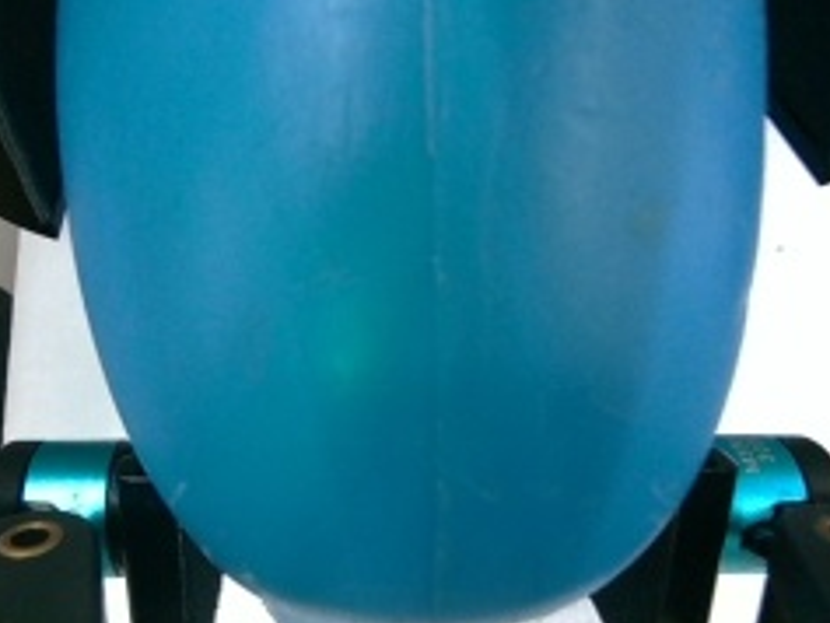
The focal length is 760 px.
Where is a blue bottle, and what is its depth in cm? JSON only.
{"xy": [411, 138], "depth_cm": 4.7}
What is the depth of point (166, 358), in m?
0.056
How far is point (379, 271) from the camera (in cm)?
4.9
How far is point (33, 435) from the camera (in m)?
0.374
